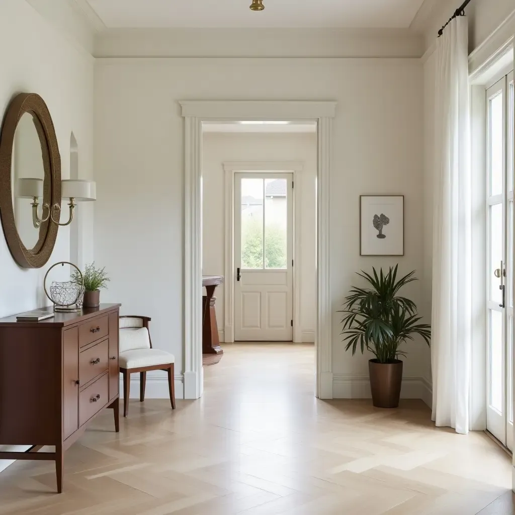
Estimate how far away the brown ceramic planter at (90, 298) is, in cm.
404.7
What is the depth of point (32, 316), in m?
3.182
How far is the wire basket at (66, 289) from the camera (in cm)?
371.5
